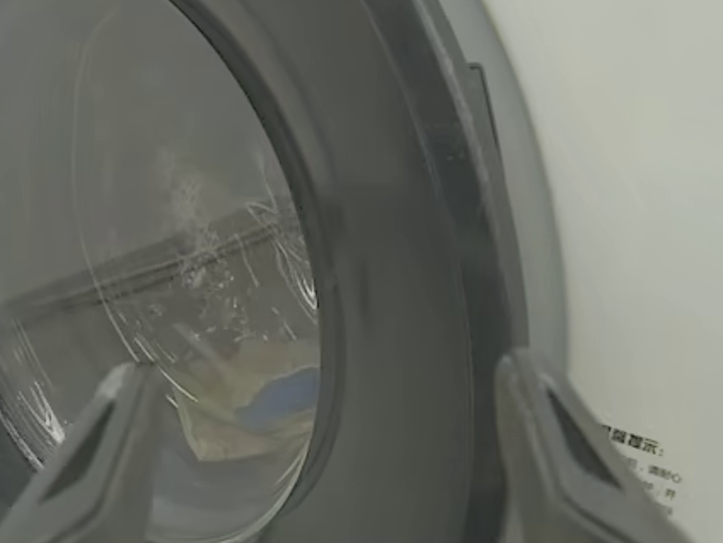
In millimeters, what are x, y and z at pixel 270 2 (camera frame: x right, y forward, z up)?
(-29, 266, 85)

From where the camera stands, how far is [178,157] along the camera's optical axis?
39.0cm

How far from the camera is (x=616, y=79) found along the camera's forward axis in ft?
0.804

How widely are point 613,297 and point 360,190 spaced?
0.281 ft

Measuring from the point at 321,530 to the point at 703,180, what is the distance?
0.629ft

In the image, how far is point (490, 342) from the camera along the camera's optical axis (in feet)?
0.837

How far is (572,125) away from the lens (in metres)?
0.257

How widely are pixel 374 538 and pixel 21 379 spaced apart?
11.41 inches

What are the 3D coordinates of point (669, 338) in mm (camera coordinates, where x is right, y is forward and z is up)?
(93, 259, -20)

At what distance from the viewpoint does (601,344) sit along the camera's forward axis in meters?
0.271

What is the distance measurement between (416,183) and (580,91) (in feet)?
0.182

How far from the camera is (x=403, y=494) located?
0.295 m

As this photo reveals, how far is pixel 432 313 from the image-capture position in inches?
10.44

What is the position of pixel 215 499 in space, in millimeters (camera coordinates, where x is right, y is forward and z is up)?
(-72, 416, -112)

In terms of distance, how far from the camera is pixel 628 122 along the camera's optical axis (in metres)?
0.247

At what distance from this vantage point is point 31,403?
50.6 centimetres

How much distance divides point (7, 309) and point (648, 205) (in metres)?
0.387
